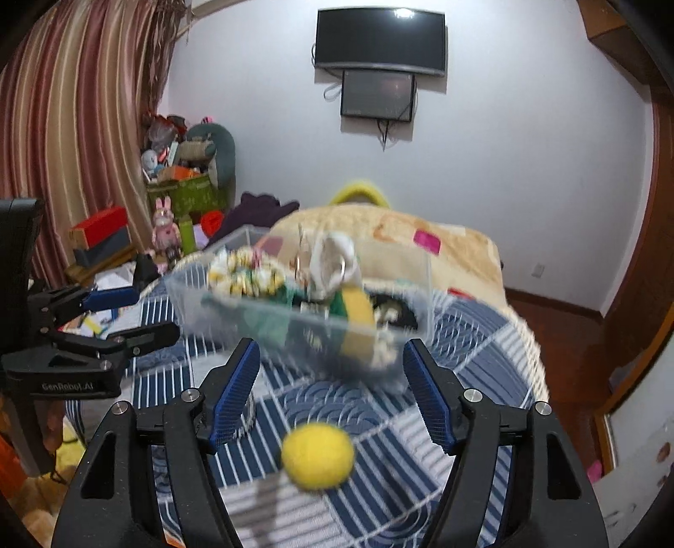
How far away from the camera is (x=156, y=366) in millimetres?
228

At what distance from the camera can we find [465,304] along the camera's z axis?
0.963 feet

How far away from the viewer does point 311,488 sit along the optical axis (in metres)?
0.124

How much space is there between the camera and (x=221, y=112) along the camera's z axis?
4.784ft

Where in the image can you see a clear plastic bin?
(236, 304)

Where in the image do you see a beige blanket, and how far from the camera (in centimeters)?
(400, 236), 72.3 centimeters

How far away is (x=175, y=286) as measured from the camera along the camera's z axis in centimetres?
22.8

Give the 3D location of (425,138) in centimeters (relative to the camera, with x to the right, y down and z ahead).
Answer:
(53.8, -78.9, 123.0)

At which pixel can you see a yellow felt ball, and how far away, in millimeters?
(318, 458), 130 millimeters

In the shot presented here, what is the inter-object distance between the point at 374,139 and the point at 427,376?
1513 mm

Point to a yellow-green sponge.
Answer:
(358, 316)

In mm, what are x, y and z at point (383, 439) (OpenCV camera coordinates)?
(42, 124, 172)

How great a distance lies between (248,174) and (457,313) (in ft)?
5.710

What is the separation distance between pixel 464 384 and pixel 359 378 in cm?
9.5

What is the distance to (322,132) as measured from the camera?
1.383 metres

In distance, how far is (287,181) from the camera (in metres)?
1.612

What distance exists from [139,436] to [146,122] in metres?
2.250

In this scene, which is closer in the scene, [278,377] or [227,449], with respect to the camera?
[227,449]

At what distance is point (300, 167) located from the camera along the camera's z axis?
1538 mm

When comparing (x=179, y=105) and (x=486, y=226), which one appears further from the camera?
(x=179, y=105)

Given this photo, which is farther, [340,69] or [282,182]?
[282,182]
